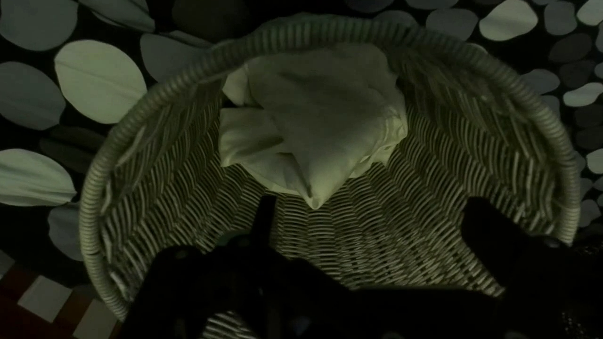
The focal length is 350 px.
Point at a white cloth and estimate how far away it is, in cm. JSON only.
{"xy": [325, 108], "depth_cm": 32.5}
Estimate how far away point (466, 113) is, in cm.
23.7
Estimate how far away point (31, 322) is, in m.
0.53
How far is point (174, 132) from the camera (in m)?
0.24
